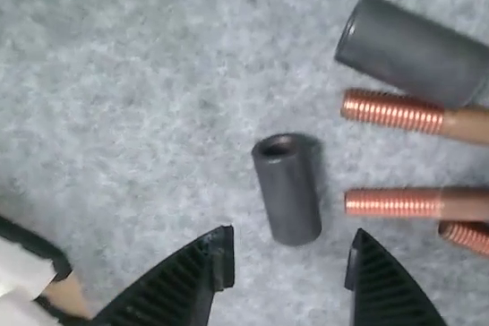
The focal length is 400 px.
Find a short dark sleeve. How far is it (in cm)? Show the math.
Pixel: (286, 188)
Endpoints: (260, 190), (316, 189)
Size in the image = √((316 − 260)² + (190 − 189)²) = 56 px
Actual size ≈ 1.9 cm
Depth = focal length × actual size ÷ size in the image = 400 × 1.9 ÷ 56 = 13.6 cm
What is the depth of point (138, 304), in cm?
9.3
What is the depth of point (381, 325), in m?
0.085
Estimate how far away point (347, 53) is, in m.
0.109
